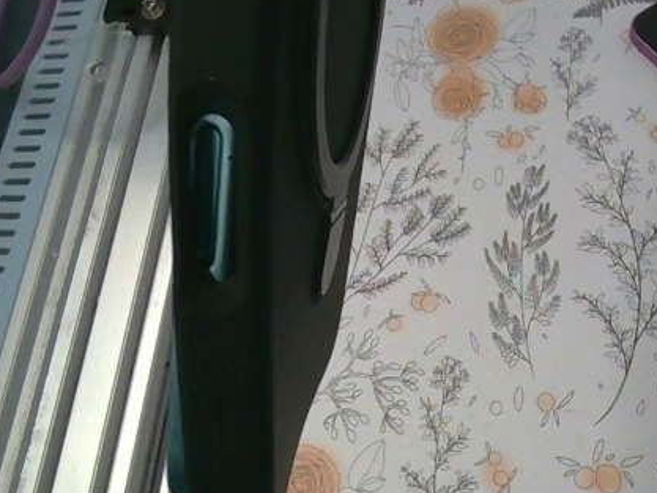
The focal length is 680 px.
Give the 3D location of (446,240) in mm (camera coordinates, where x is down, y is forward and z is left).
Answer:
(-3, 342, -61)

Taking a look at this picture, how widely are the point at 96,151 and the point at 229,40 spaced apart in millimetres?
361

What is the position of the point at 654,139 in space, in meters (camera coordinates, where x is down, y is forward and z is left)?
(-0.055, 0.334, -0.167)

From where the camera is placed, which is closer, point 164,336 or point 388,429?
point 388,429

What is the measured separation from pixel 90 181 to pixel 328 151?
0.335m

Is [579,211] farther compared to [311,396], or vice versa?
[579,211]

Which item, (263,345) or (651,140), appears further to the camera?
(651,140)

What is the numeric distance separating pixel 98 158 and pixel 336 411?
0.208 m

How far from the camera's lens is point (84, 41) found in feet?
1.484

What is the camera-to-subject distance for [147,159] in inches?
15.99

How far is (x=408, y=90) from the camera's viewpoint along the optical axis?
38.3 cm

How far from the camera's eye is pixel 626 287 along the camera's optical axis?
0.308m

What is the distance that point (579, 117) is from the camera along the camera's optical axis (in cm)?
34.9

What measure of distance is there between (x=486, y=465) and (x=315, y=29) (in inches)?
10.08

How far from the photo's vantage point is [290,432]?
0.333 feet

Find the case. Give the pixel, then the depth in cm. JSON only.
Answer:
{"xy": [257, 174], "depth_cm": 8.0}

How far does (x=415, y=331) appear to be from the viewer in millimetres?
327

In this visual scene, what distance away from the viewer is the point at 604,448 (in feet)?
0.929
